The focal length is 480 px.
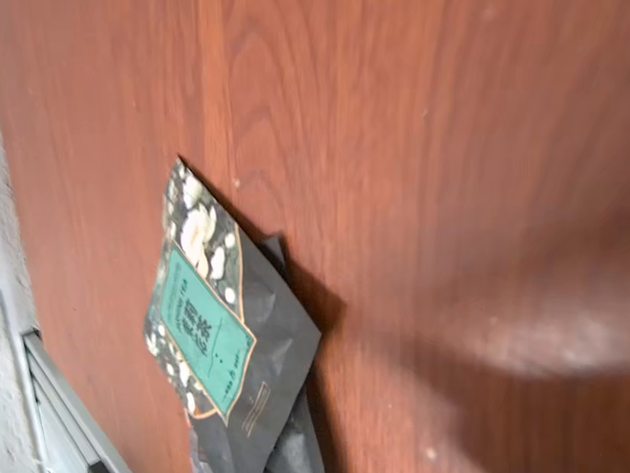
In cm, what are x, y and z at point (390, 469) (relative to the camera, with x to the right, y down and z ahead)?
(1.8, 5.3, 11.8)

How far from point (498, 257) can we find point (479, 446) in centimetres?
3.7

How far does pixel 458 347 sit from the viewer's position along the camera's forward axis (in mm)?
96

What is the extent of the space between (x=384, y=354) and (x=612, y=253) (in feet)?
0.175

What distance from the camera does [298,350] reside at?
12.7 cm

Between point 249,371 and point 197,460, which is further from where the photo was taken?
point 197,460

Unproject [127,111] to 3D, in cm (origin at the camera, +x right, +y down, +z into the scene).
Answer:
(-7.5, -4.7, 19.2)

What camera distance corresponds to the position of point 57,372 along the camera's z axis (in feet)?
1.376

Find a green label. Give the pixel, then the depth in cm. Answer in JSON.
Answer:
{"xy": [212, 328], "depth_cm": 15.5}

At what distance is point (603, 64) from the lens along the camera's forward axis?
0.224 ft

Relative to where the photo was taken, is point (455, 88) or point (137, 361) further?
point (137, 361)

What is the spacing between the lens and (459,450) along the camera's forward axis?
0.330 ft

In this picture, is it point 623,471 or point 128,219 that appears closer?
point 623,471

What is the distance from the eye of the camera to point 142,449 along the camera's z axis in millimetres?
269

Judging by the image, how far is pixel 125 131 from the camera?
19.7cm

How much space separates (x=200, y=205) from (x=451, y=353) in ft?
0.305

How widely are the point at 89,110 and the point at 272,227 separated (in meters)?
0.141

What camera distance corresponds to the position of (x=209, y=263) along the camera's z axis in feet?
0.497
